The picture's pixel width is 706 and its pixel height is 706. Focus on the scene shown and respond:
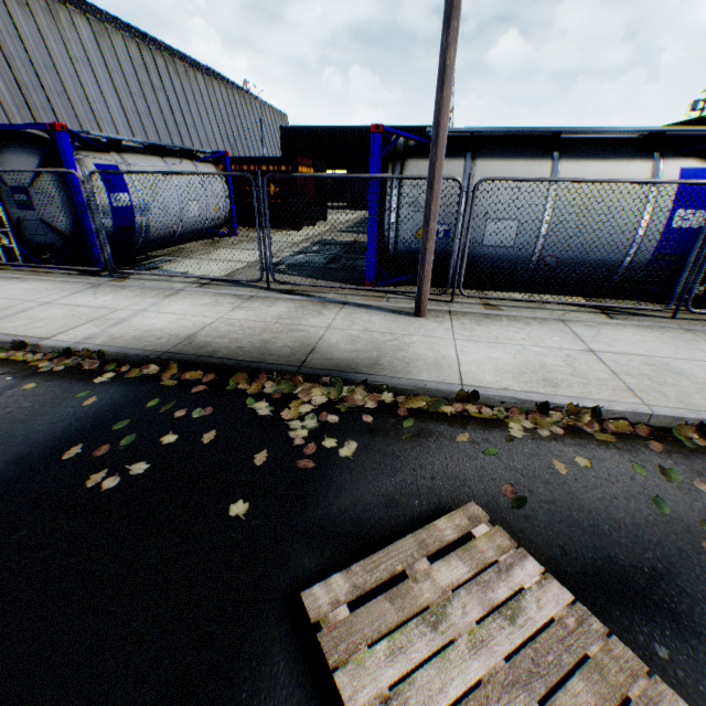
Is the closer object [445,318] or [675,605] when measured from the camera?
[675,605]

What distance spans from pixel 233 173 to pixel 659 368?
289 inches

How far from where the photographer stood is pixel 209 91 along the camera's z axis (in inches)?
1390

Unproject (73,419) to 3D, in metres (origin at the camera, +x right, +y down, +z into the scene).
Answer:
(-2.87, 0.68, 3.62)

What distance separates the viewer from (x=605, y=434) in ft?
11.6

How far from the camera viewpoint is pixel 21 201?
8.04 m

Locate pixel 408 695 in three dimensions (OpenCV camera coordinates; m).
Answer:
(0.25, 1.54, 1.59)

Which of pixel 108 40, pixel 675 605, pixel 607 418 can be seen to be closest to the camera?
pixel 675 605

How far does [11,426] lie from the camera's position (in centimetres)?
351

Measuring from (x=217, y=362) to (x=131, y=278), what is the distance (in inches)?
206

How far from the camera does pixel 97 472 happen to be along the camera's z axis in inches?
117

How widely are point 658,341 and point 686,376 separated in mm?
1193

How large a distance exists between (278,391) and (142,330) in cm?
265

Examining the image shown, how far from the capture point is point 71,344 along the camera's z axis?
4.78m

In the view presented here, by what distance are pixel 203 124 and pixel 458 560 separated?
137 feet

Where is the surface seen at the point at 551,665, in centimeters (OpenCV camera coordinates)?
(95, 151, 170)

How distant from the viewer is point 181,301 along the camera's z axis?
6.55m

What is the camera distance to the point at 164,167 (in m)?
10.4

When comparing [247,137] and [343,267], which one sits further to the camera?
[247,137]

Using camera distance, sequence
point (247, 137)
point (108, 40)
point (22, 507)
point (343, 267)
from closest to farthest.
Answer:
point (22, 507) < point (343, 267) < point (108, 40) < point (247, 137)

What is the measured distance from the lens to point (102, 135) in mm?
8242

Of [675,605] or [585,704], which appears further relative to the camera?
[675,605]

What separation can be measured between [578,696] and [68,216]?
10346 millimetres
